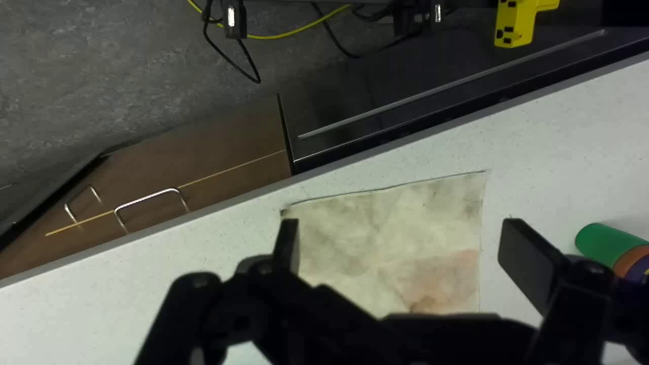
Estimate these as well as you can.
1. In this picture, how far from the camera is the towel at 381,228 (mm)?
529 mm
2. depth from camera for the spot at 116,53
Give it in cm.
120.0 cm
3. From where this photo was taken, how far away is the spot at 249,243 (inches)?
20.0 in
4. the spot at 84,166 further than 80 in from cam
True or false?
false
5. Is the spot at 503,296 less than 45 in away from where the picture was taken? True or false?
true
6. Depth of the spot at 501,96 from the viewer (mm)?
518 mm
